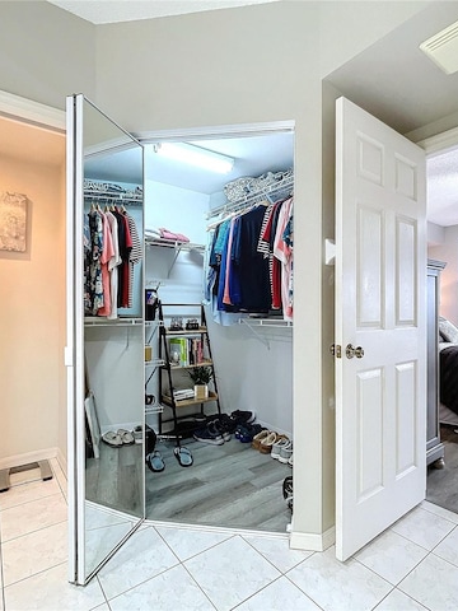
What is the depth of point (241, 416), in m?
3.25
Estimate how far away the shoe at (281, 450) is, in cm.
271.6
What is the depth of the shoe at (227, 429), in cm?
309.8
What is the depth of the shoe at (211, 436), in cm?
297.9
